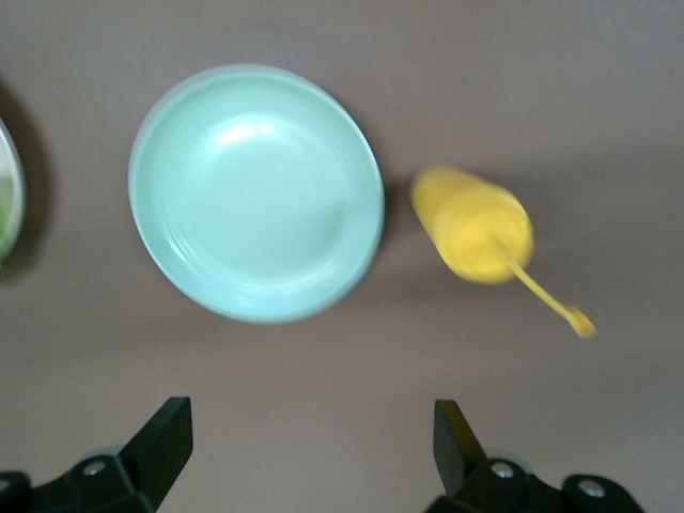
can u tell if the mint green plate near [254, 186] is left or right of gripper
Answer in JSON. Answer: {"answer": "left"}
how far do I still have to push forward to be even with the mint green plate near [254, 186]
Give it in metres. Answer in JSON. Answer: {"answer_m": 0.189}
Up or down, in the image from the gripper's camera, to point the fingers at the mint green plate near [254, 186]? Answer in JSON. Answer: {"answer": "up"}
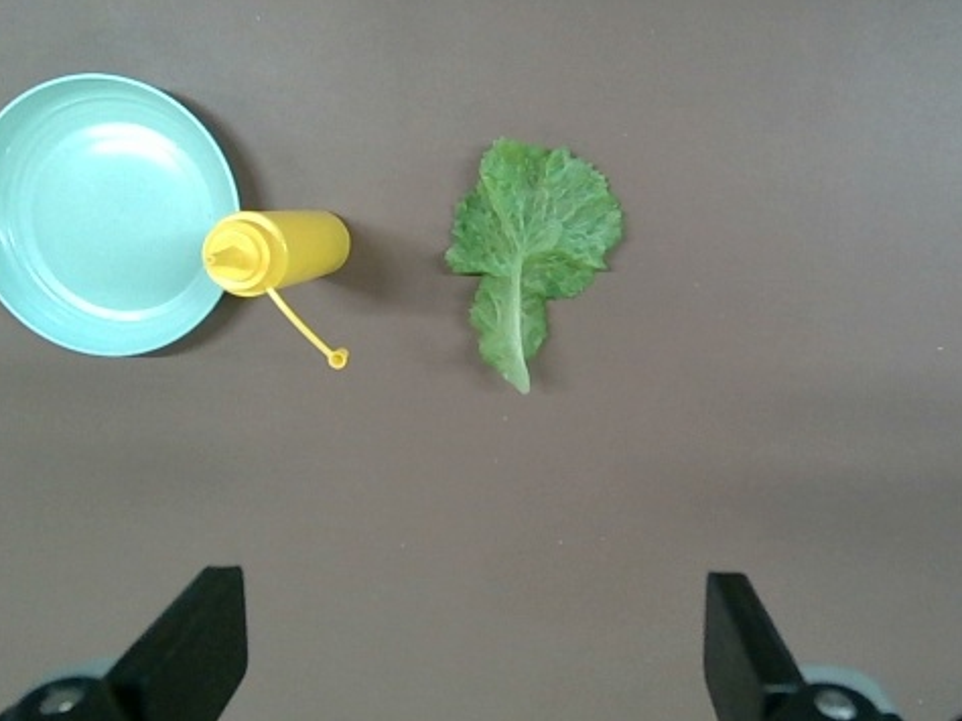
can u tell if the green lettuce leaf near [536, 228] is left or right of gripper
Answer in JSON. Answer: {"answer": "right"}
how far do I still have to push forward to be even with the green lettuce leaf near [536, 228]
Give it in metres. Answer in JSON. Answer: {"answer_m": 0.394}
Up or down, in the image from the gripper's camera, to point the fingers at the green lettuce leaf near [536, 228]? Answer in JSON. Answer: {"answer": "up"}
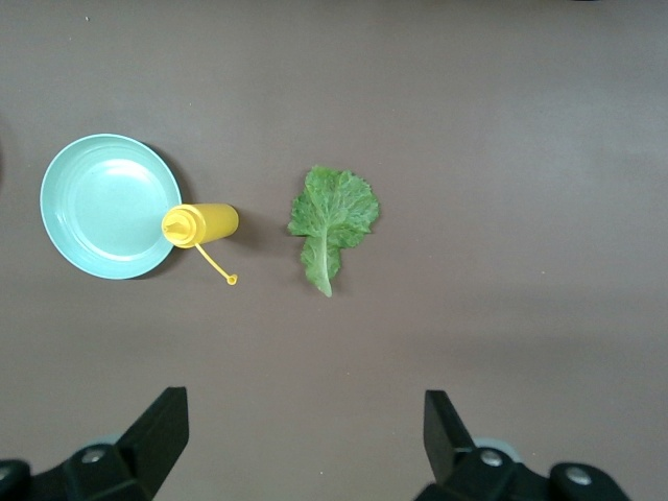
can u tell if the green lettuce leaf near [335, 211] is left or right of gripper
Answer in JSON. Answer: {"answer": "right"}
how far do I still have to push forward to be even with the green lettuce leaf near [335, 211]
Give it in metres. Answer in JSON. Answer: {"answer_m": 0.393}
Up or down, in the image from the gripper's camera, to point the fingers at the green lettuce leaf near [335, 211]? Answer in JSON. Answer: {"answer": "up"}
